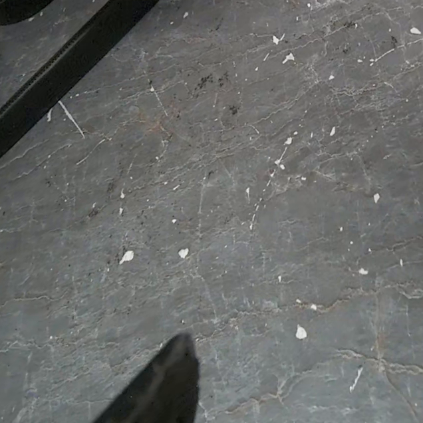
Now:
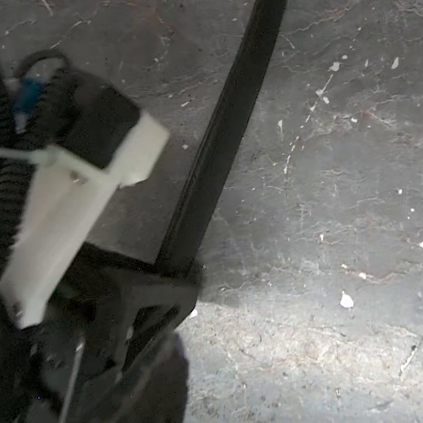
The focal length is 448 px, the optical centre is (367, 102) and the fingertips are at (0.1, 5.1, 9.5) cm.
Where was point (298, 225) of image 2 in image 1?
[260, 271]
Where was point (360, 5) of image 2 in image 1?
[306, 95]
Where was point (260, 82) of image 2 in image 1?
[233, 162]
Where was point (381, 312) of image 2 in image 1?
[330, 338]
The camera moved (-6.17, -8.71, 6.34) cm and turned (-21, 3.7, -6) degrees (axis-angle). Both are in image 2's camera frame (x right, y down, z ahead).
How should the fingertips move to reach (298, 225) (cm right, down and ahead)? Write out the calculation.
In image 1: (260, 271)
Lens distortion: small
Corrected for the turn = (260, 271) rotated by (21, -3.7, 6) degrees = (228, 88)
Disparity in y = 88 - 225 = -137 px
Pixels from centre = 88 - 102 = -14 px
Depth = (focal length · move down - pixels from centre · move ahead) / disparity = (448 · (-8.71) - (-14) · 6.34) / (-137) = (-3902.08 - (-88.76)) / (-137) = -3813.32 / (-137) = 27.8 cm
Right of the camera ≈ -4.3 cm
Down from the camera ≈ 7.1 cm
From the fingertips = (right, down, depth) - fingertips = (-4.3, 7.1, 27.8) - (0.1, 5.1, 9.5) = (-4.4, 2.0, 18.3) cm
Would closing now pinch that exact spot? no
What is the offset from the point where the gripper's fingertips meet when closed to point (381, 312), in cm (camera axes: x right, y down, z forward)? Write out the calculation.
In image 1: (330, 338)
Lens distortion: small
Corrected for the turn = (330, 338) rotated by (21, -3.7, 6) degrees = (292, 151)
Disparity in y = 151 - 312 = -161 px
Pixels from centre = 151 - 102 = 49 px
Depth = (focal length · move down - pixels from centre · move ahead) / disparity = (448 · (-8.71) - 49 · 6.34) / (-161) = (-3902.08 - 310.66) / (-161) = -4212.74 / (-161) = 26.2 cm
Right of the camera ≈ 0.8 cm
Down from the camera ≈ 11.4 cm
From the fingertips = (right, down, depth) - fingertips = (0.8, 11.4, 26.2) - (0.1, 5.1, 9.5) = (0.7, 6.3, 16.7) cm
Would closing now pinch that exact spot? no
